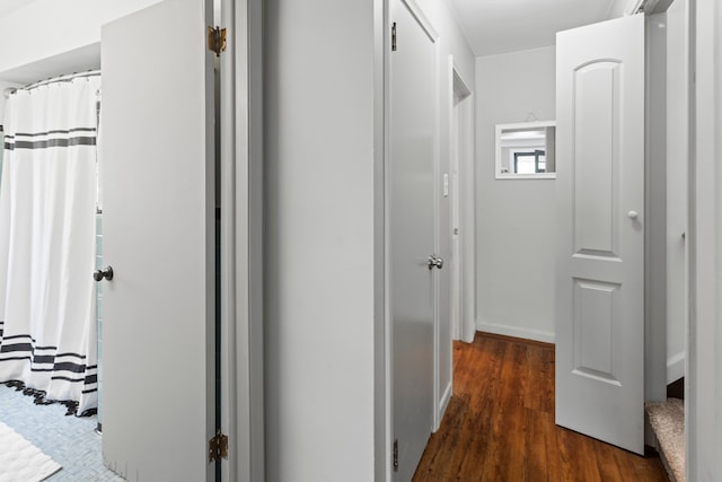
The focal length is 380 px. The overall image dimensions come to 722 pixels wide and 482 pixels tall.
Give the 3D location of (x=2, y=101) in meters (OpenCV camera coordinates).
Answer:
(-2.62, -1.02, 2.77)

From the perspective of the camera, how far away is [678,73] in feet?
6.14

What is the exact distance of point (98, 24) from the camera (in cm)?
201

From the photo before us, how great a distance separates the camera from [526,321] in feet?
11.5

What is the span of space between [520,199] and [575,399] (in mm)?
1855

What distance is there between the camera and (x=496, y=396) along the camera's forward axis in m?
2.45

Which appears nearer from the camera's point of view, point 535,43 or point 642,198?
point 642,198

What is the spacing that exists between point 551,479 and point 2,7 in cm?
411

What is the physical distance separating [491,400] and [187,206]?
2109 mm

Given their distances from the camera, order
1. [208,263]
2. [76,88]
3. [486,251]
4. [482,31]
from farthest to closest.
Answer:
[486,251]
[482,31]
[76,88]
[208,263]

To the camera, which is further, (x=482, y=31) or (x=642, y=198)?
(x=482, y=31)

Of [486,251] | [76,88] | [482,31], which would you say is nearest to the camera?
[76,88]

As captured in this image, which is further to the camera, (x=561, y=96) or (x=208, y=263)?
(x=561, y=96)

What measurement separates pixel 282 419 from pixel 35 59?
2638mm

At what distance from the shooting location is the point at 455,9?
2.55 m

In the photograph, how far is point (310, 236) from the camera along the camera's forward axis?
1.32 metres

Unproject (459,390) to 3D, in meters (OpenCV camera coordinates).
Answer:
(0.67, 1.01, 2.56)

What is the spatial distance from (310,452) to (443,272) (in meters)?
1.26

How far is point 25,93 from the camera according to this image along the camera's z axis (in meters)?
2.61

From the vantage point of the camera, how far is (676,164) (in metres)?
1.83

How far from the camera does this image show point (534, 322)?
136 inches

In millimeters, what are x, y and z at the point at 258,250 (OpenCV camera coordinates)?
(-371, 33, 1375)

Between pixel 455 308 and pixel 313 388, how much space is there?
236cm
